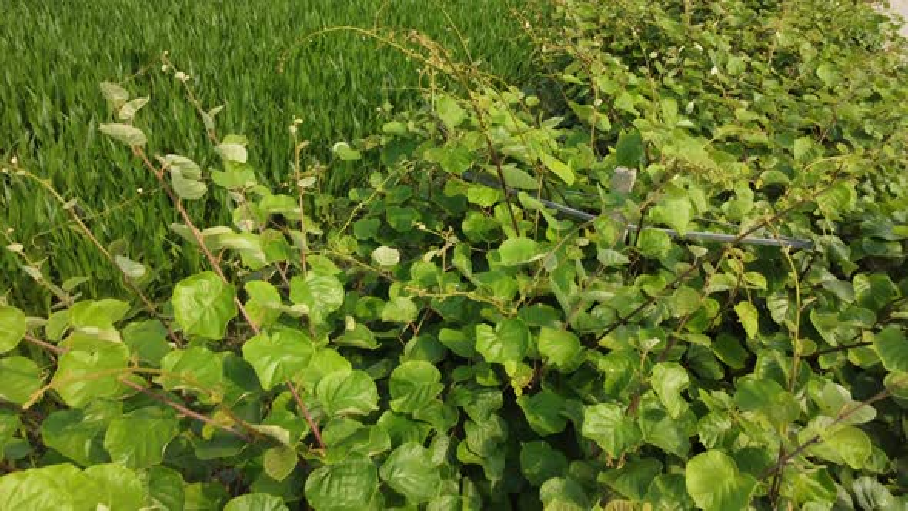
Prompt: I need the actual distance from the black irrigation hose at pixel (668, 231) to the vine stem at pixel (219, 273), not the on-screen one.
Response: 3.2 feet.

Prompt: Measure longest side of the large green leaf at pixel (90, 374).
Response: 0.4 feet.

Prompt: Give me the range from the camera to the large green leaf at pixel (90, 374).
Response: 3.8 feet.

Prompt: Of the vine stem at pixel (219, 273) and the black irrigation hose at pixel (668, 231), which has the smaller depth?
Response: The vine stem.

